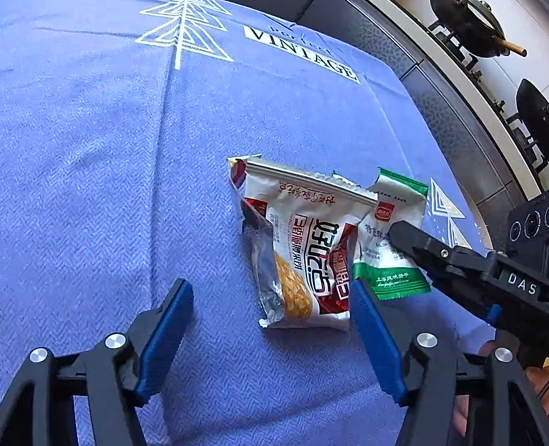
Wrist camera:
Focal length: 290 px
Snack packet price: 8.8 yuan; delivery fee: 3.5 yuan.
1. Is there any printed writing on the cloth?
Yes, there is.
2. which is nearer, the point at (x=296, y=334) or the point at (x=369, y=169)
The point at (x=296, y=334).
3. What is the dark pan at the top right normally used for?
Cooking food.
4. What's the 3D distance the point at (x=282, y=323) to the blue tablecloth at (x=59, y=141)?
5.9 inches.
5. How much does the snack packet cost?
8.8 yuan.
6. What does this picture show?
Two snack-like packets lie on a blue cloth with white printing, with black gripper jaws in front and dark pans on a stove in the background.
